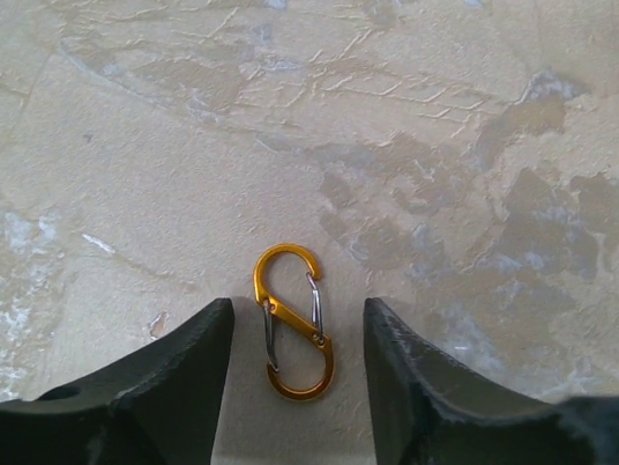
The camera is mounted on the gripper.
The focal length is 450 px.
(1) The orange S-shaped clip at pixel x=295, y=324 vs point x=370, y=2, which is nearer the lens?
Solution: The orange S-shaped clip at pixel x=295, y=324
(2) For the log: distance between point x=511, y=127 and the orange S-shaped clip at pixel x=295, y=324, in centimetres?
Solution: 10.7 centimeters
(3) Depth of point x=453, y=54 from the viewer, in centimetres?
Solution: 16.9 centimeters
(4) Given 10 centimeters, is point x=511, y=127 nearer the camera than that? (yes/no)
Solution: No
